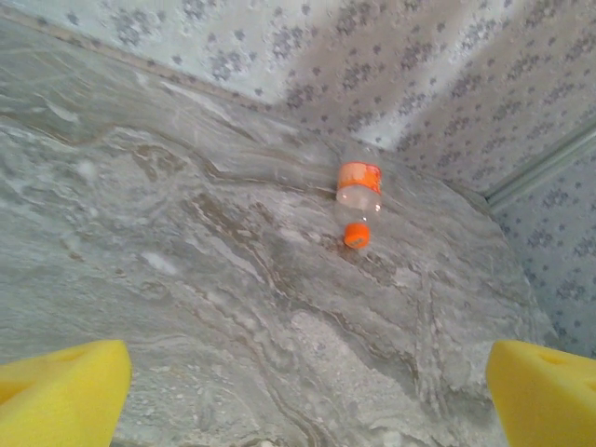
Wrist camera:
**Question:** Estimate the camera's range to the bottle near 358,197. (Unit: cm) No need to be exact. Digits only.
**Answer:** 46

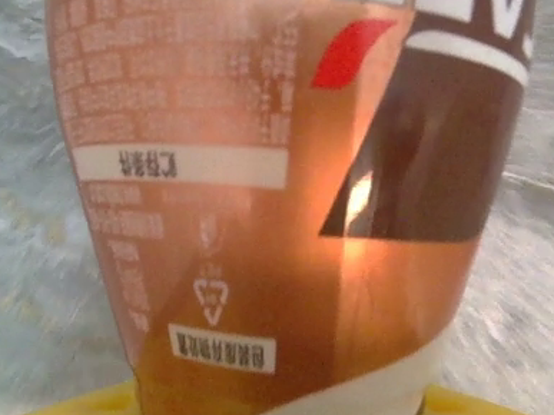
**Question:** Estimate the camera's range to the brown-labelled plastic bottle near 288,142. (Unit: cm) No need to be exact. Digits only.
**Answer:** 5

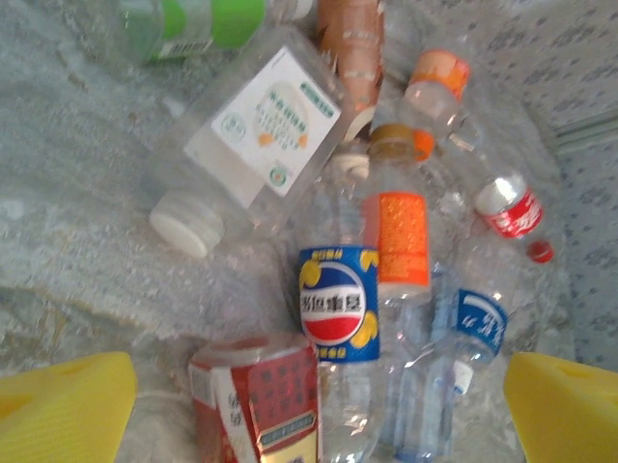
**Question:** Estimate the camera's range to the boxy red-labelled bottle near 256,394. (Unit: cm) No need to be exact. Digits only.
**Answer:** 19

